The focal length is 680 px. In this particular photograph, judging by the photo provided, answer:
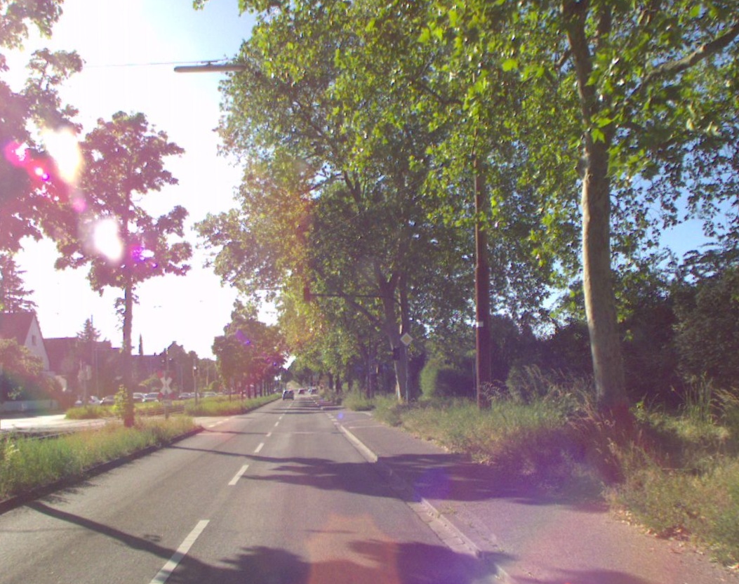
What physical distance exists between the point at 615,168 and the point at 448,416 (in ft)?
40.3

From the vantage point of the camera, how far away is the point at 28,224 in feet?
41.0

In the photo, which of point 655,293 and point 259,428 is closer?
point 655,293

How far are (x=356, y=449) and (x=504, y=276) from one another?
1335 cm

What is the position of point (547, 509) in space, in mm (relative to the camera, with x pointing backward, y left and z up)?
(-7630, -1949, -2407)

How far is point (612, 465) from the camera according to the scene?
8349 mm

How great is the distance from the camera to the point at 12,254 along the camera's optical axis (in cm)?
1240

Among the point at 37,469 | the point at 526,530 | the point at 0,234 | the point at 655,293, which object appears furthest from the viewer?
the point at 655,293

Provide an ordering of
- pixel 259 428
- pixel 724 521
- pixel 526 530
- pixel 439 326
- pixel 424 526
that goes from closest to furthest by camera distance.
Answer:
pixel 724 521 < pixel 526 530 < pixel 424 526 < pixel 259 428 < pixel 439 326

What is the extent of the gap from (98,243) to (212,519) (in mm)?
13111

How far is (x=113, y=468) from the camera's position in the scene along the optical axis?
1286cm

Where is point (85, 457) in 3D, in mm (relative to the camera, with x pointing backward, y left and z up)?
(-12127, 5424, -3074)

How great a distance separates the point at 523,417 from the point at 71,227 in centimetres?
948

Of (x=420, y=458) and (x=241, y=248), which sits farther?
(x=241, y=248)

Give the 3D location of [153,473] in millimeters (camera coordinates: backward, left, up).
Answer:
(-11879, 4029, -3291)

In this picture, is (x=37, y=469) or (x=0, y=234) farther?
(x=0, y=234)

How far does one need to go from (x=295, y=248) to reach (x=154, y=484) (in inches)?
665

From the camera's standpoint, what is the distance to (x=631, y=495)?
7.11 meters

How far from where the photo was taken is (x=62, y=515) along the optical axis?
778 centimetres

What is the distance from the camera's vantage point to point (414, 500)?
350 inches

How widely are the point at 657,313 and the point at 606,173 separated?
55.9 feet

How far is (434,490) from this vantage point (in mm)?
9258

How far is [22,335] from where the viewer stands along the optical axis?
7153 cm
